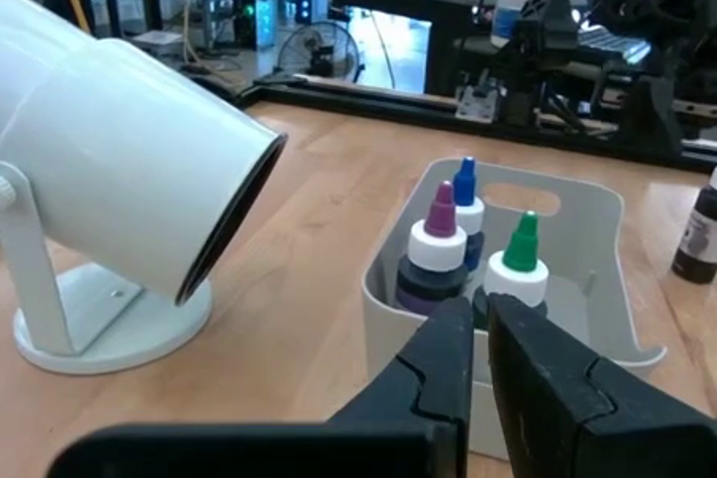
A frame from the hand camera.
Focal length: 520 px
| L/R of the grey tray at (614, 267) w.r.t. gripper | right |
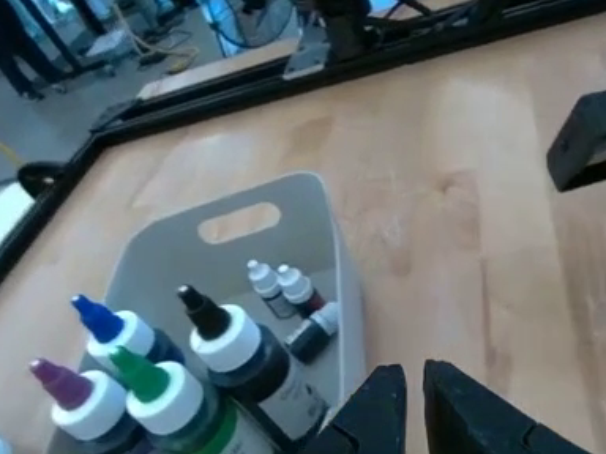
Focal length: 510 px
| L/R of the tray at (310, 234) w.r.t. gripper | left |
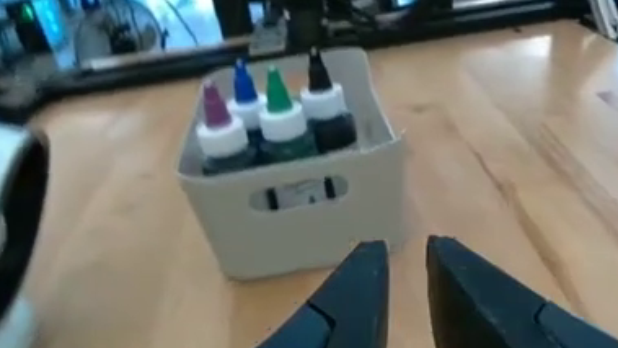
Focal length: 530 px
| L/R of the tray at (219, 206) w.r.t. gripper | left |
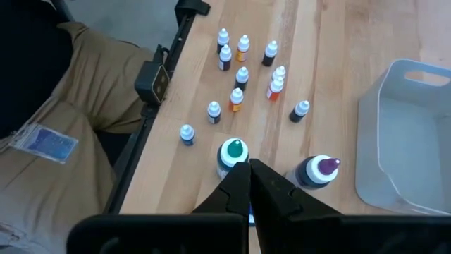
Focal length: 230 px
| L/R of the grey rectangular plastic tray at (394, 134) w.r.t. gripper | right |
